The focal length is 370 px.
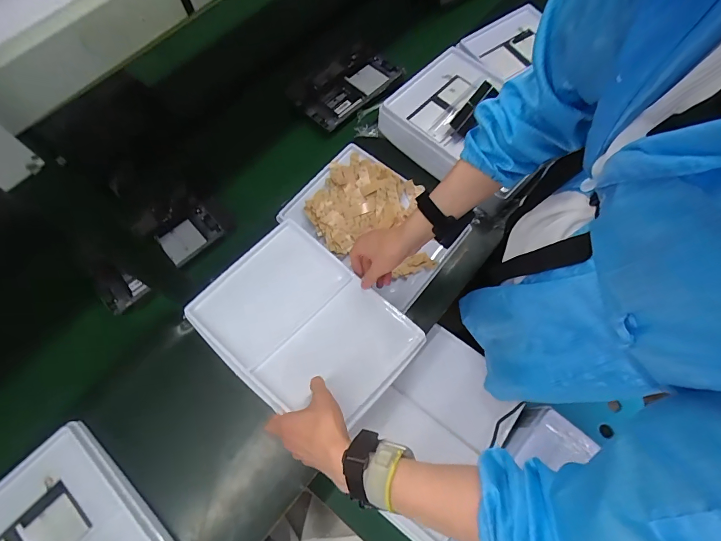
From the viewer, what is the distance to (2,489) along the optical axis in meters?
0.582

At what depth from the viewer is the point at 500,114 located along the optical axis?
45.3 cm

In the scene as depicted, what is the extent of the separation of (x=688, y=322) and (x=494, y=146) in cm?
30.2

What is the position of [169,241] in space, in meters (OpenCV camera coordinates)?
(-0.393, -0.058, 0.761)

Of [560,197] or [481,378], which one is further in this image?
[481,378]

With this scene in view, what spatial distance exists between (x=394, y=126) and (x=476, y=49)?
31.7cm

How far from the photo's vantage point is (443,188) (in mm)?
518

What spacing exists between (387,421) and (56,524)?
21.04 inches

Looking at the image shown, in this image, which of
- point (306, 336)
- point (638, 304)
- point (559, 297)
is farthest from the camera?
point (306, 336)

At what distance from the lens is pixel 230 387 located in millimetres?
698

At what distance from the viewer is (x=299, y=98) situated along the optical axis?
94.6cm

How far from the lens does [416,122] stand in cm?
79.8

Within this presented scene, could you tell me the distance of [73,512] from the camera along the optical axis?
1.868 feet

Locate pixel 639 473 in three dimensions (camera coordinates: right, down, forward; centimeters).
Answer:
(17.0, 12.4, 23.0)

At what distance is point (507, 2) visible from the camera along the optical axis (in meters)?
1.006

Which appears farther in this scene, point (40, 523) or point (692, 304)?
point (40, 523)

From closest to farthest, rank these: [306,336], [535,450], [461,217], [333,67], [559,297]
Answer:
[559,297], [461,217], [306,336], [535,450], [333,67]

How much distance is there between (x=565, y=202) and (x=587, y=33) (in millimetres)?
193

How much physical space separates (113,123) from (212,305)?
0.652 meters

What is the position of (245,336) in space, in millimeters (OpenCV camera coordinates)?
(-180, 104, 583)

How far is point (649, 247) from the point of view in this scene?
0.257m

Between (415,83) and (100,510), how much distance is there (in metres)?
0.968

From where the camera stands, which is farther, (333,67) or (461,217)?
(333,67)
